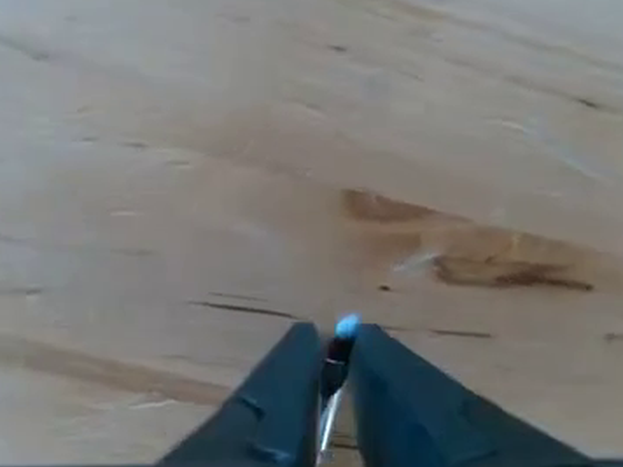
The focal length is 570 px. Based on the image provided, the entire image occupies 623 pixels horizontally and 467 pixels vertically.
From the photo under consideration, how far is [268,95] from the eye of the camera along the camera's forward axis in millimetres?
84

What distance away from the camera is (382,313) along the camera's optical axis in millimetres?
92

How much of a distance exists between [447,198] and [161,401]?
5.9cm

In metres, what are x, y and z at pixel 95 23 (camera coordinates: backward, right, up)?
(-0.081, -0.031, 0.030)

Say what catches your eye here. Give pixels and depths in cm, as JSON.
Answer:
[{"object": "makeup brush", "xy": [338, 338], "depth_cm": 9.3}]

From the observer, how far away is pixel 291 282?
9.0 centimetres

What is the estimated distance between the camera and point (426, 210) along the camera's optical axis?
0.089m

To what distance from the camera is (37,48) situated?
0.266ft

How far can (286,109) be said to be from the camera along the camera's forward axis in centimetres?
8.4

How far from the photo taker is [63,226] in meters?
0.088

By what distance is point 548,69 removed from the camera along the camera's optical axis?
87 mm

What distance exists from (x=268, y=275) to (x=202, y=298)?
0.012m

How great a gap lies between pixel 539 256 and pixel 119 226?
0.068 meters

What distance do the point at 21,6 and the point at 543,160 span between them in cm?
8.1

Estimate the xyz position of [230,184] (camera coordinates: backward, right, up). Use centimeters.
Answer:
(-8.7, -1.3, 0.8)
